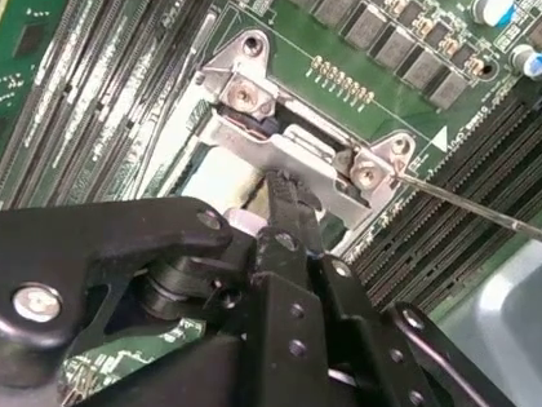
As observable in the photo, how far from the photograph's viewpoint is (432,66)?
14.7 centimetres

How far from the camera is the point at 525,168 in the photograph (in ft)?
0.55

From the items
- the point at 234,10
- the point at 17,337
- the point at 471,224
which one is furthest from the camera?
the point at 471,224

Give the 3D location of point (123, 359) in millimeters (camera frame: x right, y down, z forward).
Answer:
(-62, 66, 208)

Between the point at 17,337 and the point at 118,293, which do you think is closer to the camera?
the point at 17,337

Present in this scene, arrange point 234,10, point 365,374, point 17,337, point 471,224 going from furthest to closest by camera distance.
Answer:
point 471,224, point 234,10, point 365,374, point 17,337

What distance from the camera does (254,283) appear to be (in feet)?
0.33

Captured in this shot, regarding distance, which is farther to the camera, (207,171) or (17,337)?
(207,171)

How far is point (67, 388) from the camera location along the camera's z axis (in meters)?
0.21

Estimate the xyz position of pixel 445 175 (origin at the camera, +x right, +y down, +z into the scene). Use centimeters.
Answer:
(5.6, -0.9, 16.9)

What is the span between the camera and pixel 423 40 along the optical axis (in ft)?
0.49

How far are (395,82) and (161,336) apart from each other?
129 millimetres

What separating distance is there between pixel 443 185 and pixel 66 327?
0.444 feet

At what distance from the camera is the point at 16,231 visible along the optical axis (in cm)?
7.6

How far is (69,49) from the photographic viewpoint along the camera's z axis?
14.5 cm

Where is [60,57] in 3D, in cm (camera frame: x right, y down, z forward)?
(-6.0, -4.2, 14.6)

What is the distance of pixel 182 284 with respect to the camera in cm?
10.5

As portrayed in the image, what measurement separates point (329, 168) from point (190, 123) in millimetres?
45

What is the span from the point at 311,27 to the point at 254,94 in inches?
0.95

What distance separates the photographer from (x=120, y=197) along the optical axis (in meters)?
0.17

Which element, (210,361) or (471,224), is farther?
(471,224)

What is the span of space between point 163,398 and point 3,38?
97 millimetres

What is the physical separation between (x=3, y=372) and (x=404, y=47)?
126mm
